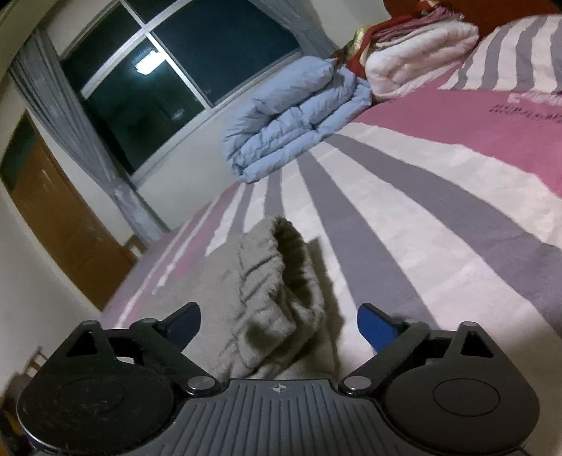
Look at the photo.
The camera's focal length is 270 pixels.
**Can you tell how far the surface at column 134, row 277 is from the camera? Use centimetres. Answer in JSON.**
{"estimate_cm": 105.1}

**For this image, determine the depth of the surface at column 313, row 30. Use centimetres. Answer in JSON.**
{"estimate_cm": 136.6}

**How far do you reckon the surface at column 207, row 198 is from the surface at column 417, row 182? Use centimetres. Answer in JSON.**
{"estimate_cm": 172.2}

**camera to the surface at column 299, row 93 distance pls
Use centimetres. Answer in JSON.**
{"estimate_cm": 77.5}

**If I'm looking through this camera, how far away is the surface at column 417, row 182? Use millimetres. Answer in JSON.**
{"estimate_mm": 285}

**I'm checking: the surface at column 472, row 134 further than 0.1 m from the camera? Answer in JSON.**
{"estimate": true}

